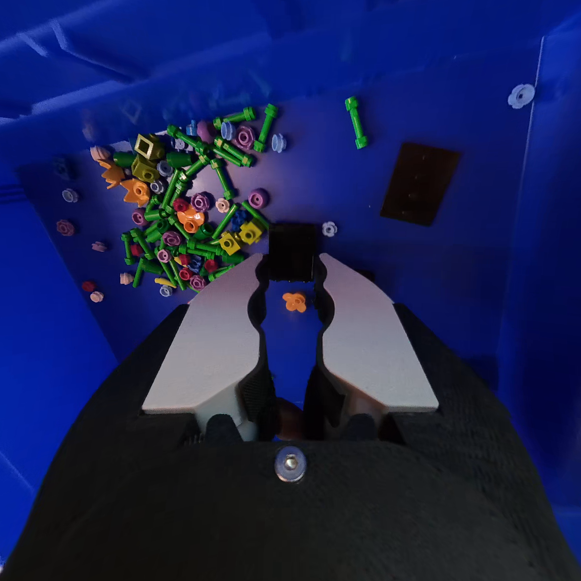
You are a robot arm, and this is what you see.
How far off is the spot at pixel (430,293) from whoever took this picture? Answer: It's about 5.6 inches away.
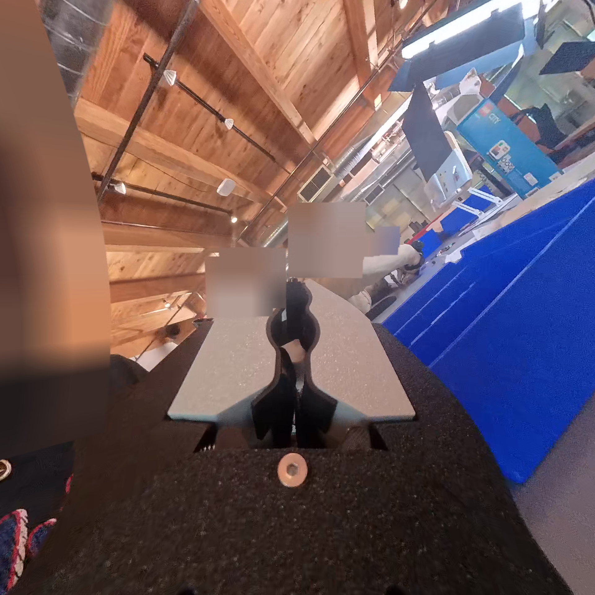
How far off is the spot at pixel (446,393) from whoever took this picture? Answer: It's about 2.8 inches away.
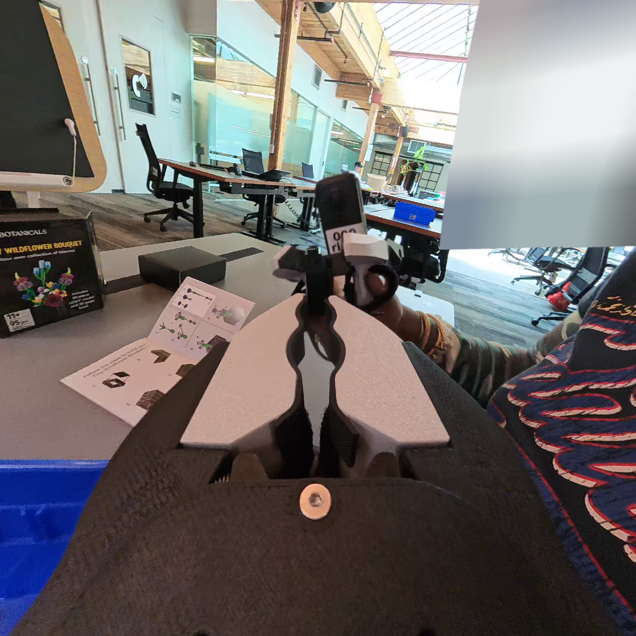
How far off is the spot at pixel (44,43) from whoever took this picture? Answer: It's about 14.5 inches away.
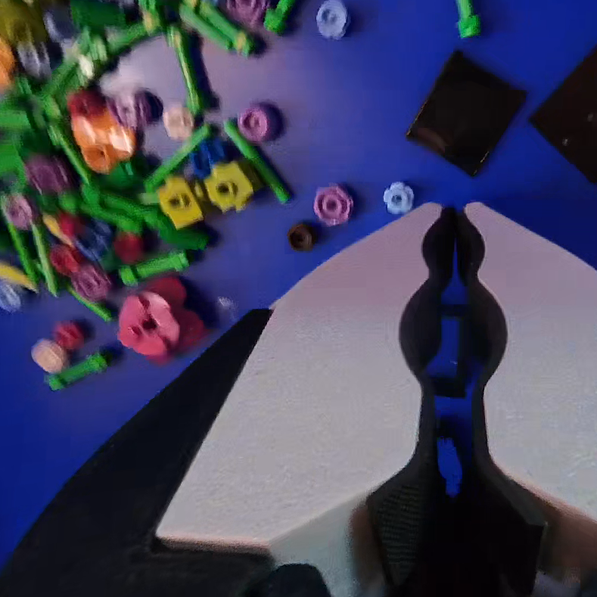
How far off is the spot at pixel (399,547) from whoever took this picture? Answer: It's about 2.9 inches away.
